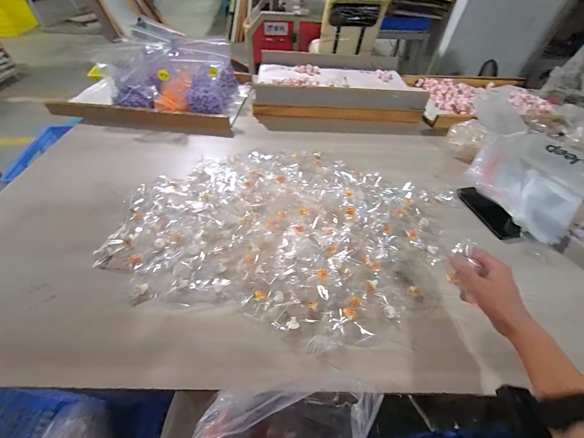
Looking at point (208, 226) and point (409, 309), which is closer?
point (409, 309)

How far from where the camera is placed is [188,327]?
42.4 cm

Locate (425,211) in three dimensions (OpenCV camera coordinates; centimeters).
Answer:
(31.8, -1.9, 61.4)

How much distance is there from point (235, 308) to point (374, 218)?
319 mm

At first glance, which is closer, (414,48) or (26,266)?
(26,266)

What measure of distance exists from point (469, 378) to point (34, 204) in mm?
925

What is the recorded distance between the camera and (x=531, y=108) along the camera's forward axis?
0.94 meters

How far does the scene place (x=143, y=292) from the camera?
45.9 cm

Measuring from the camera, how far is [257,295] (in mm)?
455

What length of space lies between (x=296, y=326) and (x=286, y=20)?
1856 millimetres

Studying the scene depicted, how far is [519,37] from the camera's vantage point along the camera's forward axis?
1.46 metres

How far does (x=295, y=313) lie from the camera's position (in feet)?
1.45

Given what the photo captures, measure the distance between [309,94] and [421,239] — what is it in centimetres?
60.1

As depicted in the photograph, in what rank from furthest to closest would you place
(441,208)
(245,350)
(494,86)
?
(494,86) > (441,208) > (245,350)

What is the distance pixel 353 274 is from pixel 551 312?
1.112 ft

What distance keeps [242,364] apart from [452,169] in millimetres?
714

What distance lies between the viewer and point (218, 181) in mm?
614

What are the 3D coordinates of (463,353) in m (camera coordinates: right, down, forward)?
(0.271, 0.212, 0.408)

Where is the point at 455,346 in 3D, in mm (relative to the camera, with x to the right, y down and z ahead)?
(263, 206, 418)

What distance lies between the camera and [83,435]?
770mm

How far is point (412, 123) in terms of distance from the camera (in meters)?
0.91

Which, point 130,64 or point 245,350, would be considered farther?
point 130,64

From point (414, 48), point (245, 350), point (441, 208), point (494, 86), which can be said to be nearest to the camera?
point (245, 350)
